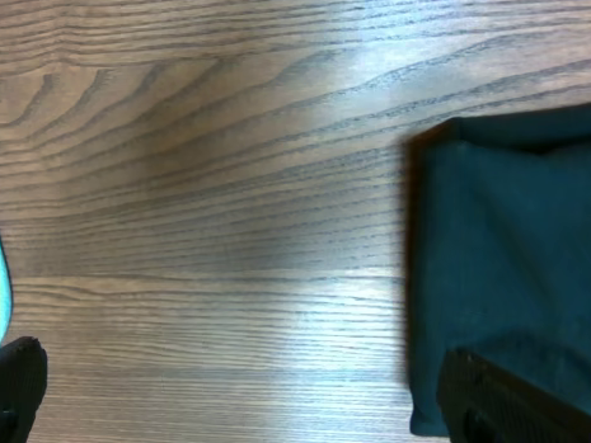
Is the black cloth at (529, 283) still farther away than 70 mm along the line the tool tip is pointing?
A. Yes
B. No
A
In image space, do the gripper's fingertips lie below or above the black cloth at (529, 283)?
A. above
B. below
B
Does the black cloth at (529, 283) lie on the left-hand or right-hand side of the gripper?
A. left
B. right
B
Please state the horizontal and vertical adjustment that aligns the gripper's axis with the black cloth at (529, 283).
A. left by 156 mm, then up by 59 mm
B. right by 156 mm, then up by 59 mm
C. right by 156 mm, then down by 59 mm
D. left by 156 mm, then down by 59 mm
C
